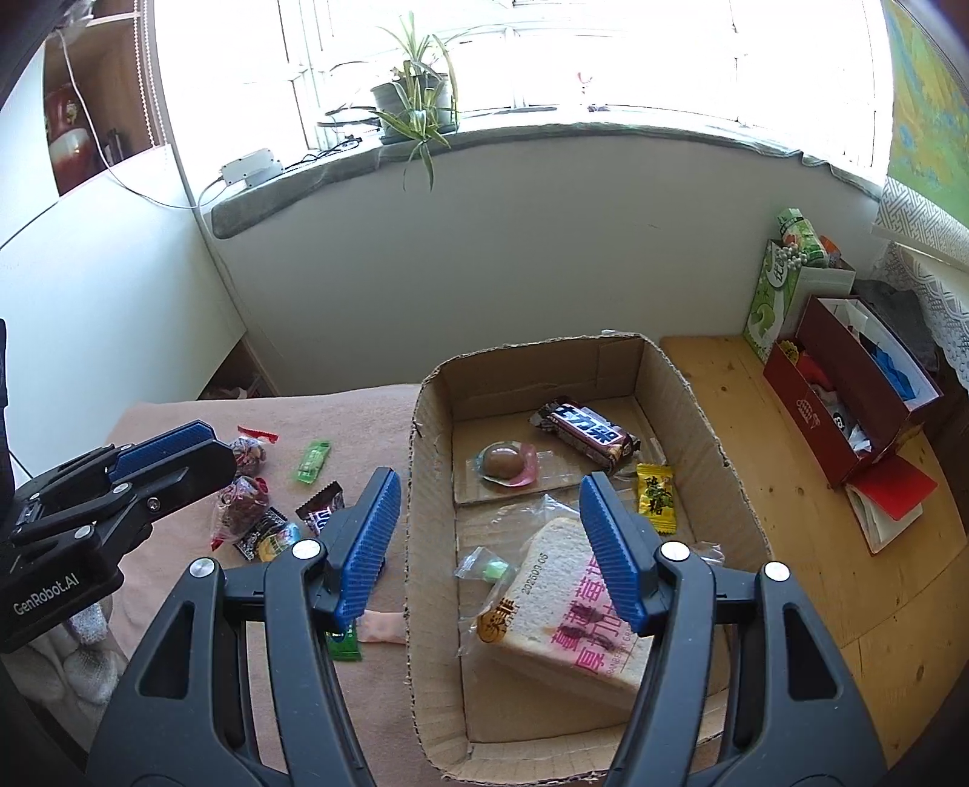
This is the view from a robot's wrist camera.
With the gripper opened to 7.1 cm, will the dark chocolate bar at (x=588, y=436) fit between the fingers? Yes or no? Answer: yes
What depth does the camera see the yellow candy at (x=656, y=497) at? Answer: 21.6 cm
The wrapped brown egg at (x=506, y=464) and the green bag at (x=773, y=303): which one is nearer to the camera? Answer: the wrapped brown egg
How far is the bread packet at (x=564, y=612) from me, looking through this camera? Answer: 15.0 cm
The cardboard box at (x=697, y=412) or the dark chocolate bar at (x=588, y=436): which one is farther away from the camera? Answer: the dark chocolate bar
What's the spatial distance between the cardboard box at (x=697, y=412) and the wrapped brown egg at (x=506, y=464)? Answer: 12.9 cm
